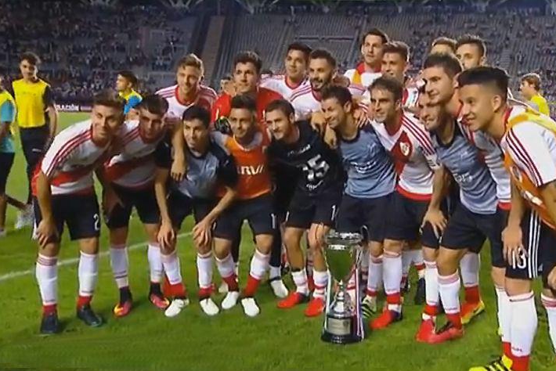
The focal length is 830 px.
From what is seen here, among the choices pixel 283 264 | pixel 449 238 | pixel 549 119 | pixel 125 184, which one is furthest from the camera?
pixel 283 264

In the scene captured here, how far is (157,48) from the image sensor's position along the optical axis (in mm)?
40975

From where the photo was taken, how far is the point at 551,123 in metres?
4.41

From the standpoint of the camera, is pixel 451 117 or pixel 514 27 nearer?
pixel 451 117

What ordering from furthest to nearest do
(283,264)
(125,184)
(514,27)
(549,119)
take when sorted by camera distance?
1. (514,27)
2. (283,264)
3. (125,184)
4. (549,119)

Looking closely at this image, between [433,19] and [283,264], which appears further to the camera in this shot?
[433,19]

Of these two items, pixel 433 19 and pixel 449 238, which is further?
pixel 433 19

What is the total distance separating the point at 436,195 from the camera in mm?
5519

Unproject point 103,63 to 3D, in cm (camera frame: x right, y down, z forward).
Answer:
(-835, -587, 3963)

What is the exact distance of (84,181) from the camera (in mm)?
6008

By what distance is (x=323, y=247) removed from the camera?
6.10m

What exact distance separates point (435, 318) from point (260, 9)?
3965 centimetres

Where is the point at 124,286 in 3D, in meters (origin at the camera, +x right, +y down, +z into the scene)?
(-1.20, 0.79, 6.45)

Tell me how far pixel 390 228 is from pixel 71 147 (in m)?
2.32

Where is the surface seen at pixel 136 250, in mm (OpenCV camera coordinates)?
(-1477, 675, 8641)

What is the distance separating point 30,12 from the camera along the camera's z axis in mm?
43104

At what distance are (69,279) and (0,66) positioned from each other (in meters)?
32.8

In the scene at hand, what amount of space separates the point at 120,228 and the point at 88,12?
4018cm

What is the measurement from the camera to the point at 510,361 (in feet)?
15.8

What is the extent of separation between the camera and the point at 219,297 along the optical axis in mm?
6851

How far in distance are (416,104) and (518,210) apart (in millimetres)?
1512

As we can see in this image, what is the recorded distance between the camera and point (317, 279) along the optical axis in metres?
6.43

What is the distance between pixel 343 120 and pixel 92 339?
91.9 inches
